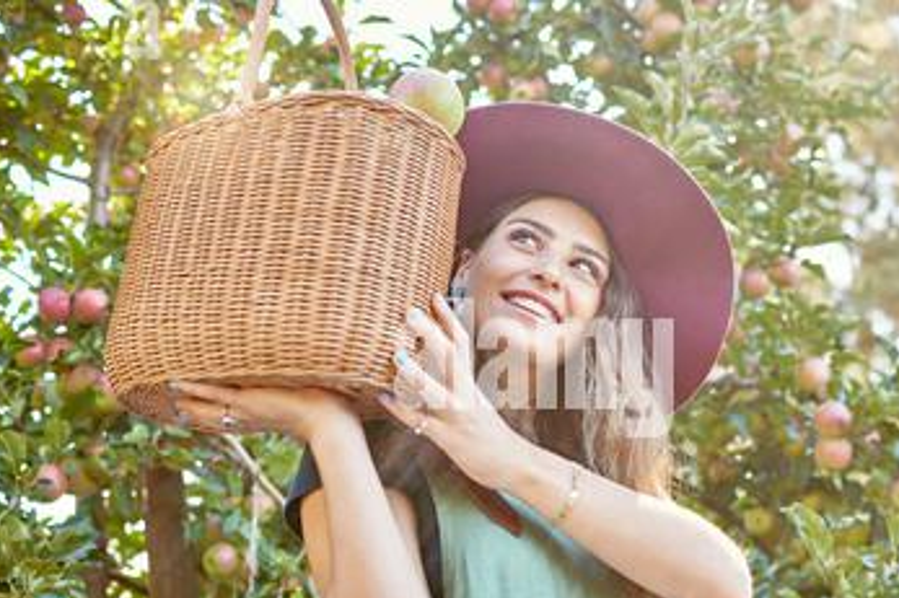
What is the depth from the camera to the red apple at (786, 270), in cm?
252.1
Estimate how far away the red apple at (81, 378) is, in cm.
214.8
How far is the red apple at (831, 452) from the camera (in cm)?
241.4
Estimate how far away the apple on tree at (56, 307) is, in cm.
215.4
